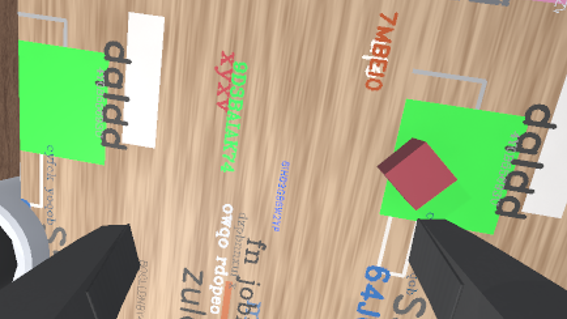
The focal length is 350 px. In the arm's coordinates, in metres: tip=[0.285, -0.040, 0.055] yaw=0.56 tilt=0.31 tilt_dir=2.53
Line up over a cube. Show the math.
Cube: pixel (417, 173)
Spot straight below the gripper: (295, 171)
Gap right in the image ≈ 0.069 m
Gap up in the image ≈ 0.004 m
Image right, in the arm's axes = (cos(yaw), sin(yaw)) = (cos(0.56), sin(0.56)) = (0.847, 0.531)
Image up, in the arm's axes = (-sin(yaw), cos(yaw)) = (-0.531, 0.847)
Move = gap right × image right + gap up × image up = 0.069 × (0.847, 0.531) + 0.004 × (-0.531, 0.847) = (0.056, 0.040) m
Goal = tip + move = (0.285, -0.040) + (0.056, 0.040) = (0.341, 0.000) m
Distance to move = √(0.056² + 0.040²) = 0.069 m
Lined up to begin with (within 0.02 m)? 0.069 ≥ 0.02, so no
